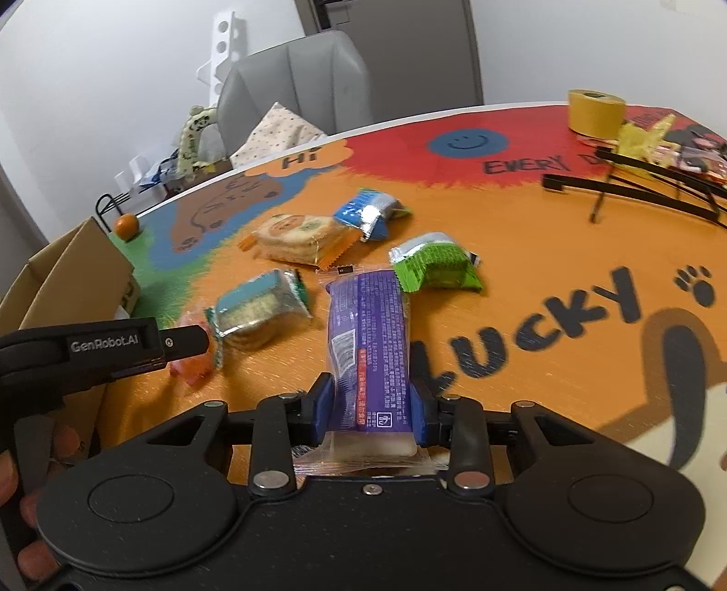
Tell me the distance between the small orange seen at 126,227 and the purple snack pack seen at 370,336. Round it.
About 46 cm

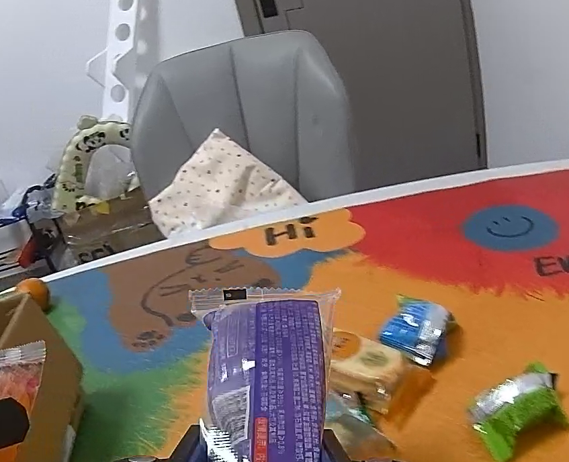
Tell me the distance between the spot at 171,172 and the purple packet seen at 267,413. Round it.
About 97 cm

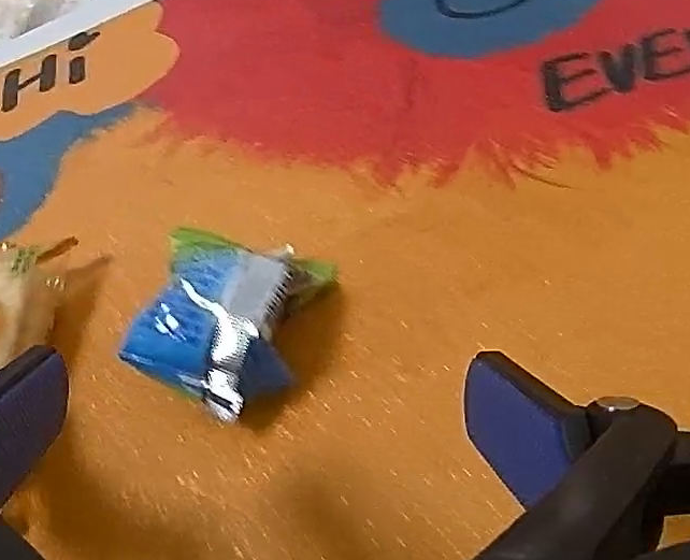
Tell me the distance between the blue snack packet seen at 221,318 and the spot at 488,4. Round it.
About 18 cm

